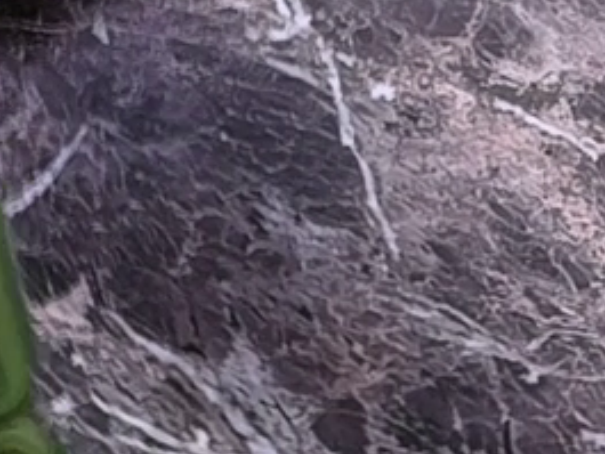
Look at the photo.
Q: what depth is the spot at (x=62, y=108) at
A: Approx. 247 mm.
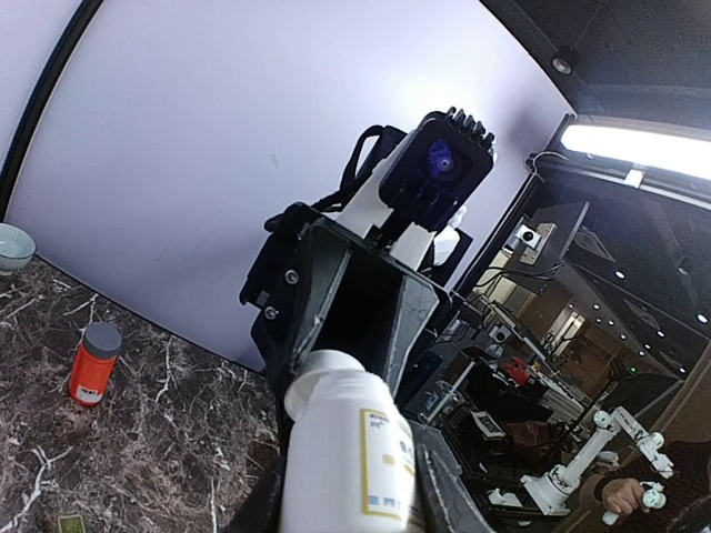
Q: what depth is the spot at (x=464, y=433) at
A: Approx. 2952 mm.
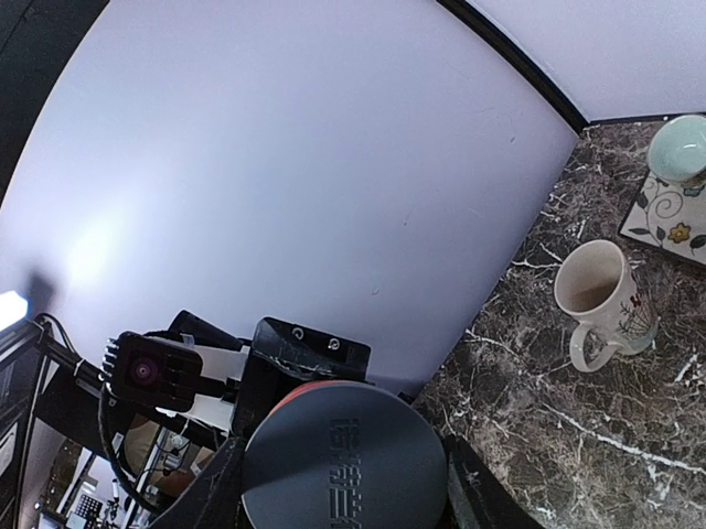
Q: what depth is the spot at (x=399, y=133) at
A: Approx. 652 mm.
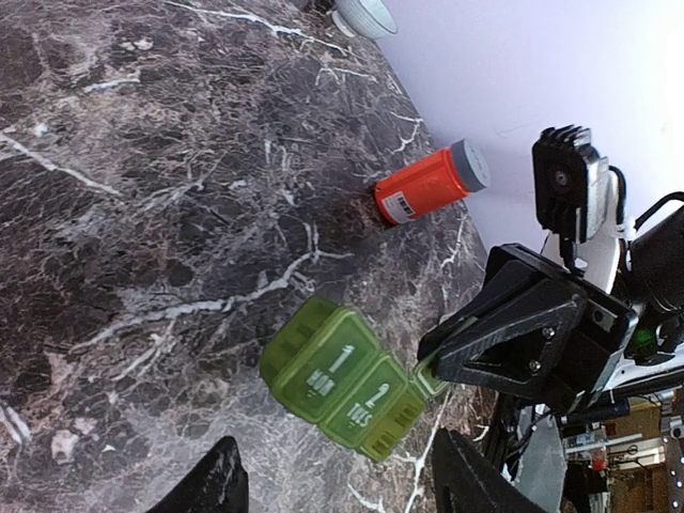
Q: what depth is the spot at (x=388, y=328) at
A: Approx. 323 mm.
